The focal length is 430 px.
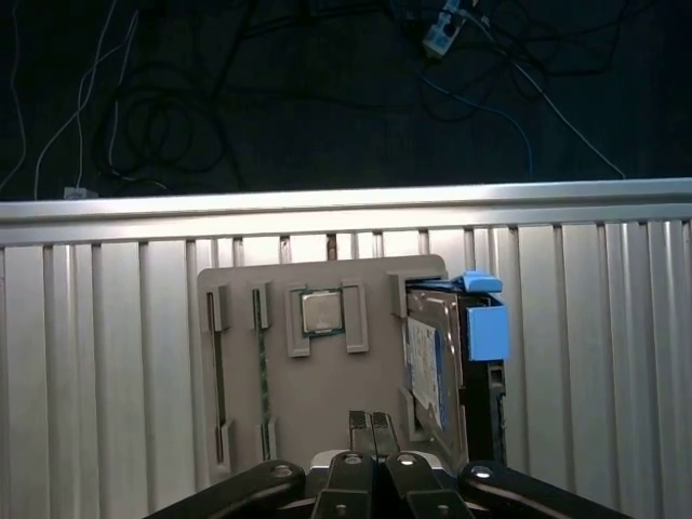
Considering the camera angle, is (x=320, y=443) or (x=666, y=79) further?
(x=666, y=79)

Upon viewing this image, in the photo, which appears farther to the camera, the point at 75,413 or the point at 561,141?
the point at 561,141

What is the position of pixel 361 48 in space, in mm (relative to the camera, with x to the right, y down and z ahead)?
(44, -613, 1201)

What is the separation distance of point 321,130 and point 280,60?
0.23 metres

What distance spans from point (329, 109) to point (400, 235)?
926 mm

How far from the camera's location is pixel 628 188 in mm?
376

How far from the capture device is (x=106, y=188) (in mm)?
1181

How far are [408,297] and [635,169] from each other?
1249 mm

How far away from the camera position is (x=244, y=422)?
35.1 cm

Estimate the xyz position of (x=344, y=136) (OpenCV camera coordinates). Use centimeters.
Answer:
(-0.5, -35.9, 119.6)

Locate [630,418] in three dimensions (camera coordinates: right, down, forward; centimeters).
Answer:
(25.1, 13.5, 37.2)

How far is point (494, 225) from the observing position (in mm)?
375

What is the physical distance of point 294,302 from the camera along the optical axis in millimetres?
347

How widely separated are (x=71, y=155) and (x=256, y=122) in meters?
0.53

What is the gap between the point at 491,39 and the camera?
4.001ft

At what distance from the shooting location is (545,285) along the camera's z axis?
374 mm

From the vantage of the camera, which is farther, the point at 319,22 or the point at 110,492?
the point at 319,22

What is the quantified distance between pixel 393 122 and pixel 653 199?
2.971 ft

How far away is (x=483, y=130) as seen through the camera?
121.7 centimetres

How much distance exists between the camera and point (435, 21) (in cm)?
119.5

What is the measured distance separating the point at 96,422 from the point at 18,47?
4.346 ft
